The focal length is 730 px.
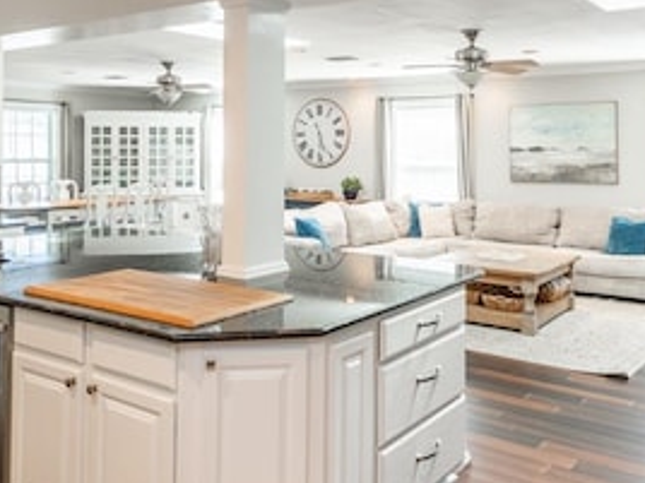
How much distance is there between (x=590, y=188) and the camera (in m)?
8.03

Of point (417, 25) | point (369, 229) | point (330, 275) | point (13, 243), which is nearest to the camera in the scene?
point (330, 275)

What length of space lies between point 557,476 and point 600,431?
0.65 metres

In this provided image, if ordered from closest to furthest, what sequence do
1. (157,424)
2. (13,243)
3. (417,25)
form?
(157,424), (13,243), (417,25)

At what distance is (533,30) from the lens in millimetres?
5477

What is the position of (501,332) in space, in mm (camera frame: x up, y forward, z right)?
(-683, 5803, 1379)

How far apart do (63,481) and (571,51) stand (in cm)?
579

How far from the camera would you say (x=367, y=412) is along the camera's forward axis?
99.7 inches

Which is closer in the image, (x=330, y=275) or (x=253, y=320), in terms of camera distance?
(x=253, y=320)

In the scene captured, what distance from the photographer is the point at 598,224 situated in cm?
756

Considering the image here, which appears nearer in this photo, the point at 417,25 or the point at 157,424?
the point at 157,424

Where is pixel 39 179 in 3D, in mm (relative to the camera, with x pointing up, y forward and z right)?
(840, 9467, -3724)

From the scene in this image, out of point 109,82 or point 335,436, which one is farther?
point 109,82

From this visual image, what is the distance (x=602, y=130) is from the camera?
7.87 meters

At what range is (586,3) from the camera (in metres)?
4.52

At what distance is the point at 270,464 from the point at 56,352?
2.81 ft

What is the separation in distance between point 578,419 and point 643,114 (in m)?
4.70

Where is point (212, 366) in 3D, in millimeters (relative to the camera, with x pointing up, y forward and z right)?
(-369, 2250, -332)

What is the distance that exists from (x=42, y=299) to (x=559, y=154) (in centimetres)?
671

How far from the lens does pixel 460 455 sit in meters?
3.30

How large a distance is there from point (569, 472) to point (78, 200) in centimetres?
651

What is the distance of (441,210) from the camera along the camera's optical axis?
27.5 feet

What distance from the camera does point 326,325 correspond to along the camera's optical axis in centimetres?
229
